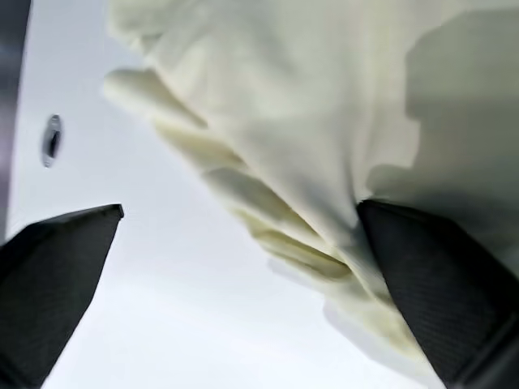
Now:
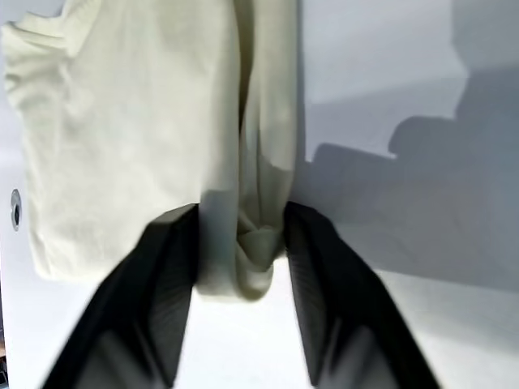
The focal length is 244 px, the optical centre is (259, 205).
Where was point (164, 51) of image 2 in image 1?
out of view
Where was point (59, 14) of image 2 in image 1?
out of view
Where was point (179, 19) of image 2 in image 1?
out of view
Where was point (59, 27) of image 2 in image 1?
out of view
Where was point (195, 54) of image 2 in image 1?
out of view
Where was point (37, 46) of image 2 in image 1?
out of view
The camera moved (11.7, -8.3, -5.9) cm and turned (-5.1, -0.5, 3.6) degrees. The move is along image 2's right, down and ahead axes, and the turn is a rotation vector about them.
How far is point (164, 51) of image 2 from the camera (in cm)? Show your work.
In image 1: out of view, so can't triangulate
Estimated depth ≈ 11.9 cm
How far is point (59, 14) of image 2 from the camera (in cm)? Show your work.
In image 1: out of view, so can't triangulate
Estimated depth ≈ 20.6 cm
